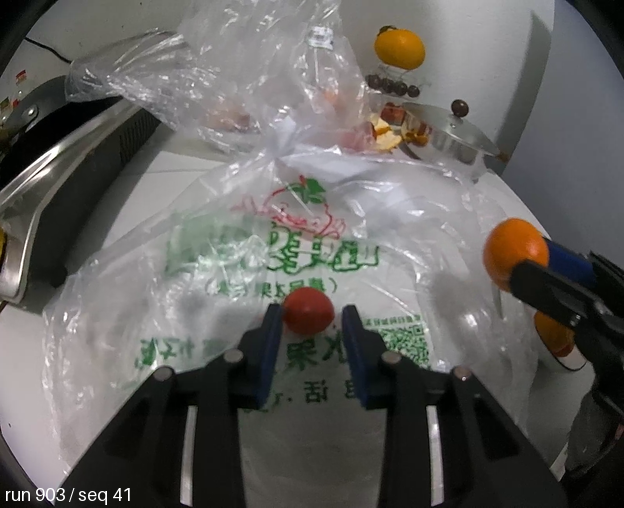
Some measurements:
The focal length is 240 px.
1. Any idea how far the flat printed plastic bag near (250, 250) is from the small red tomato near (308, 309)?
6.5 cm
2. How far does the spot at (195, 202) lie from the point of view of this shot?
14.5 cm
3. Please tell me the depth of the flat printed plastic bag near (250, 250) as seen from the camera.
15.9 cm
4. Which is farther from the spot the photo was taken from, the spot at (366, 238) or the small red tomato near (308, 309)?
the spot at (366, 238)
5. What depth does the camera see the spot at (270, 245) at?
17.2 cm
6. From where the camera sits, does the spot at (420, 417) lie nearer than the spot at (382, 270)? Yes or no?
yes
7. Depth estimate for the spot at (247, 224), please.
15.8 cm
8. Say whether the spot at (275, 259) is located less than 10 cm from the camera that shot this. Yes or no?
no
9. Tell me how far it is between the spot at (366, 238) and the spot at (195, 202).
11.9 cm
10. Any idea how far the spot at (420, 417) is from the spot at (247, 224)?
14.6 cm
